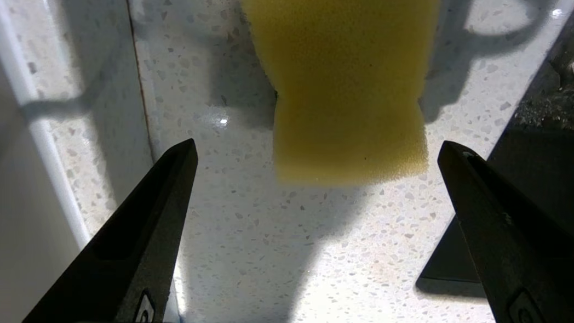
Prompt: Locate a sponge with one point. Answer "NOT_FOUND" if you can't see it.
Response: (343, 67)

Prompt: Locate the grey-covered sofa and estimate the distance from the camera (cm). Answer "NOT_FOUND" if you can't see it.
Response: NOT_FOUND

